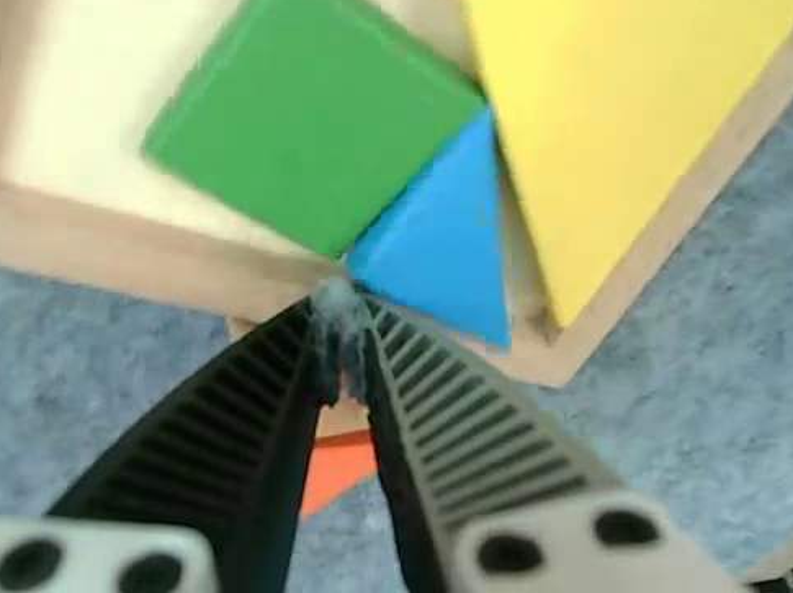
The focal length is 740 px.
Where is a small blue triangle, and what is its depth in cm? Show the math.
Pixel: (430, 254)
Edge pixels: (360, 238), (498, 227)
Size in the image = √((498 - 360)² + (238 - 227)²) = 138 px
Real size ≈ 2.2 cm
Distance from the camera = focal length · real size / size in the image = 740 · 2.2 / 138 = 11.8 cm
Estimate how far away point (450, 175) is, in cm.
11.1
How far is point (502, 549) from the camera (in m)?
0.074
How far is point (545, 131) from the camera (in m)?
0.112
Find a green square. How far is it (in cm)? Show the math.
Pixel: (313, 110)
Edge pixels: (242, 210), (388, 19)
Size in the image = √((388 - 242)² + (210 - 19)²) = 240 px
Real size ≈ 3.6 cm
Distance from the camera = focal length · real size / size in the image = 740 · 3.6 / 240 = 11.1 cm
